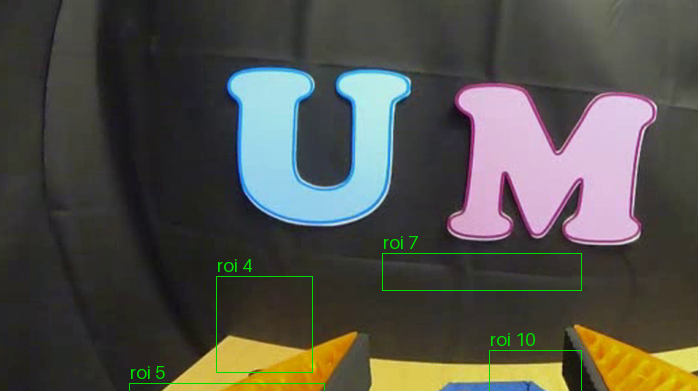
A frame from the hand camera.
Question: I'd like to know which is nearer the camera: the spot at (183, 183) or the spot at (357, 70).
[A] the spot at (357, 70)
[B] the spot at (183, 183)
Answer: A

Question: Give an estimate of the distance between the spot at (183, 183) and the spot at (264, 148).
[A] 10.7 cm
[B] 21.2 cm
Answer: B

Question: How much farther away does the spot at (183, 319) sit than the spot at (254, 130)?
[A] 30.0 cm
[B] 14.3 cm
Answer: B

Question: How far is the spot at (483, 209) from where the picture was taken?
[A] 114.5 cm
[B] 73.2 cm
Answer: B

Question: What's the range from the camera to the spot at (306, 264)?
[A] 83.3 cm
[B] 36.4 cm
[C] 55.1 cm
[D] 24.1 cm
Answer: A

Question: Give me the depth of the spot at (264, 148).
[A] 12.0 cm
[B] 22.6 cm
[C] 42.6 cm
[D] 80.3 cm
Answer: D

